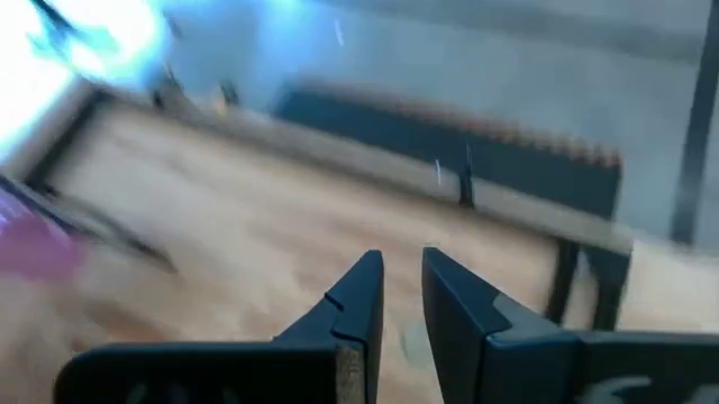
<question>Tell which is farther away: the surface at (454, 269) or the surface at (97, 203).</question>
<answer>the surface at (97, 203)</answer>
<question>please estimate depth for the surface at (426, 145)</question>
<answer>around 1.52m</answer>
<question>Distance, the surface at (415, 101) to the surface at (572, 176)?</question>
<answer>around 0.71m</answer>
